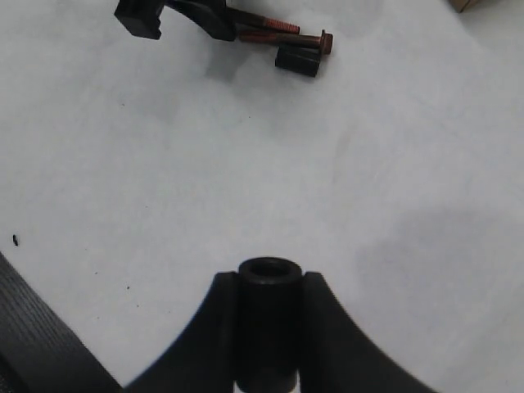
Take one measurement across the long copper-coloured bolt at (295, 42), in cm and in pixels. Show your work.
Real size ~ 5.9 cm
Opposite edges: (256, 42), (332, 42)
Size in the image = 332 - 256 = 76 px
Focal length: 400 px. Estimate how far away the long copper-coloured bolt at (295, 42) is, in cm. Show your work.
Depth = focal length * real size / size in the image = 400 * 5.9 / 76 = 31.1 cm
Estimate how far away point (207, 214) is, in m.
0.297
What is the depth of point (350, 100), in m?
0.317
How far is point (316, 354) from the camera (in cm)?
8.0
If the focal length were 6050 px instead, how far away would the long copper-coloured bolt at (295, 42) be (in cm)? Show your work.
Depth = focal length * real size / size in the image = 6050 * 5.9 / 76 = 469.7 cm
